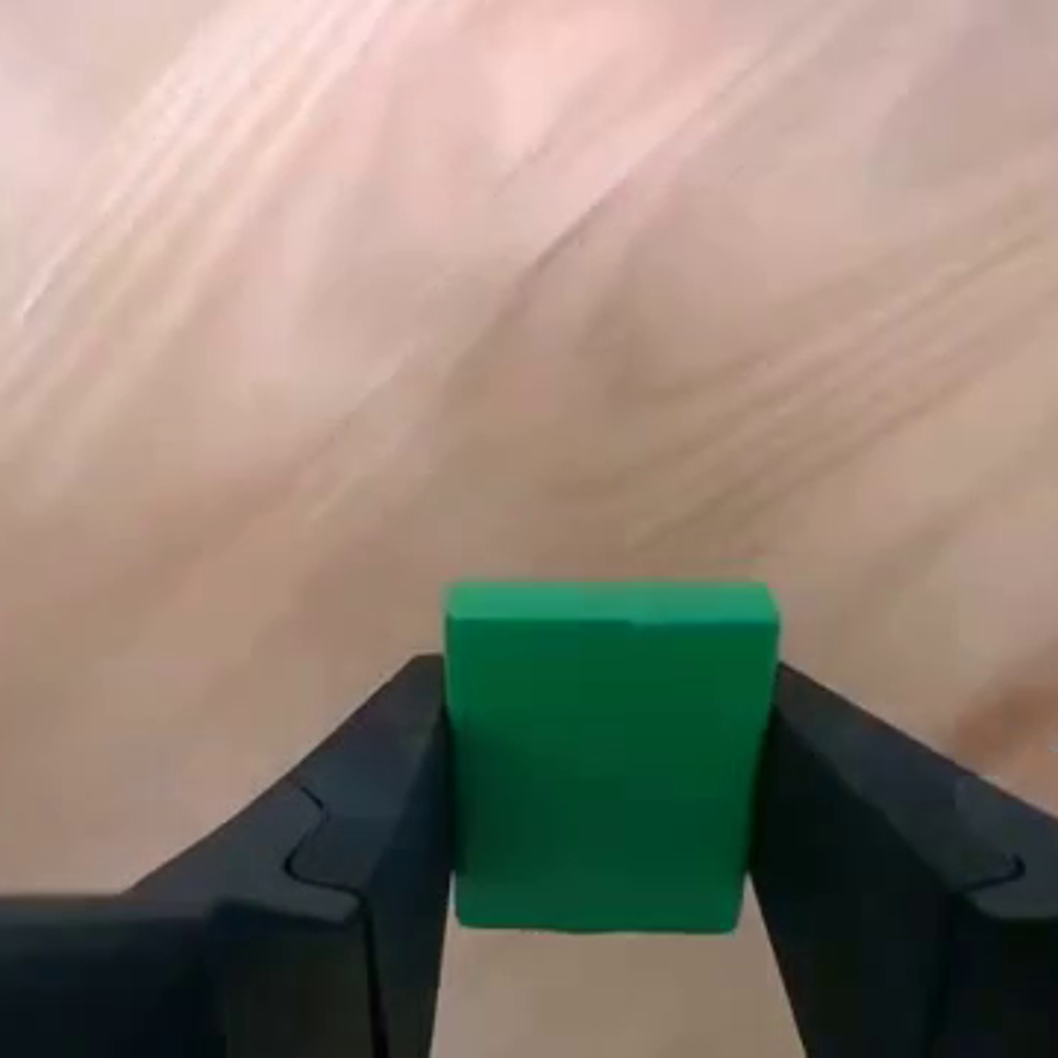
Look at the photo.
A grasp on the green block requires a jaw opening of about 28 millimeters.
